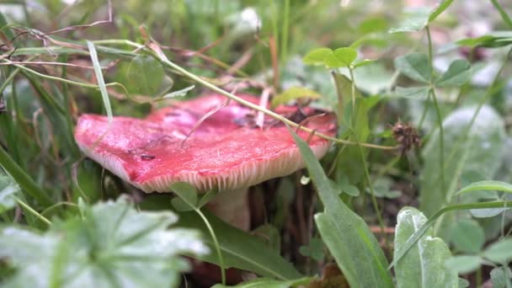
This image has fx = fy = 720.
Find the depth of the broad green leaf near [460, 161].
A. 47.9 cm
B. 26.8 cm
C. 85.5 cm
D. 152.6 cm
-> B. 26.8 cm
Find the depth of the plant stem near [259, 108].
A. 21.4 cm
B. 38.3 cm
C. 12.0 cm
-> A. 21.4 cm
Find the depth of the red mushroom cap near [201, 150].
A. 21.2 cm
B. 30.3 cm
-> A. 21.2 cm
